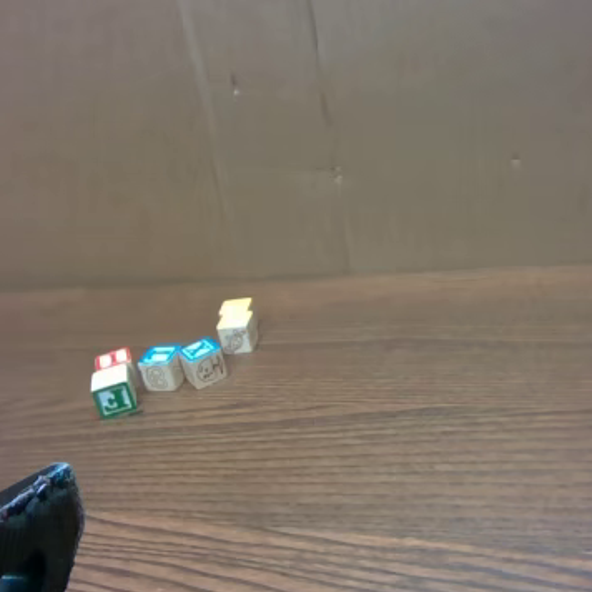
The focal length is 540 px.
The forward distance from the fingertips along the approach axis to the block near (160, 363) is 13 inches.
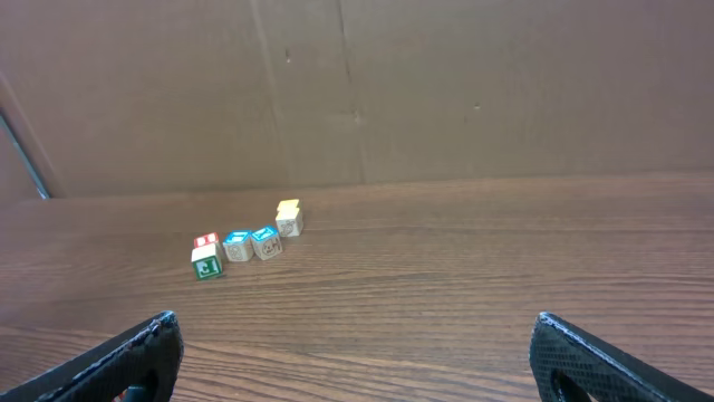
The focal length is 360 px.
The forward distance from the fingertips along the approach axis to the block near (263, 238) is 13 inches.
